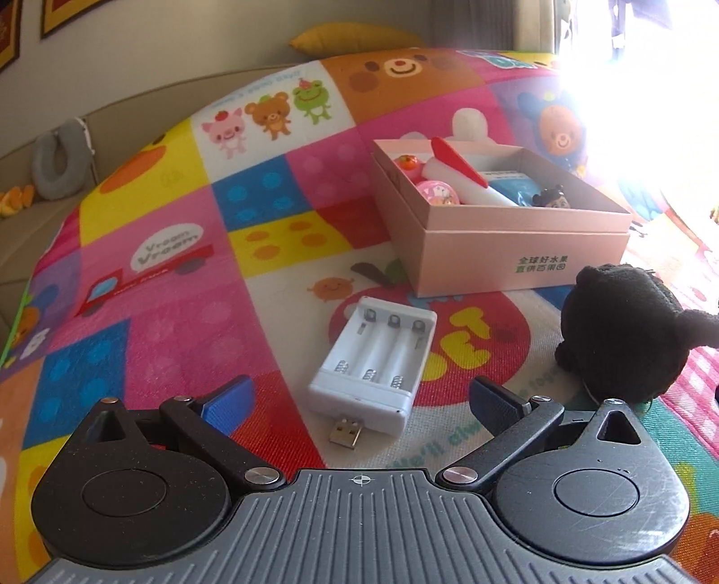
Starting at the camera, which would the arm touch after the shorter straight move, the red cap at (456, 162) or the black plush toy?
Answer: the black plush toy
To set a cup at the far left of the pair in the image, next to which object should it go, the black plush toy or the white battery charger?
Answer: the white battery charger
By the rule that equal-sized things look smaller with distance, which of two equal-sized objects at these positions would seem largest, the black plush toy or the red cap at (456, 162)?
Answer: the black plush toy
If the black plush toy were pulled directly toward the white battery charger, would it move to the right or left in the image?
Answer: left
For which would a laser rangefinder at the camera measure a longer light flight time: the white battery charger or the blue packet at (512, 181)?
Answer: the blue packet
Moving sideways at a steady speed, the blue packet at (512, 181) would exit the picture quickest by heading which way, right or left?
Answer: right
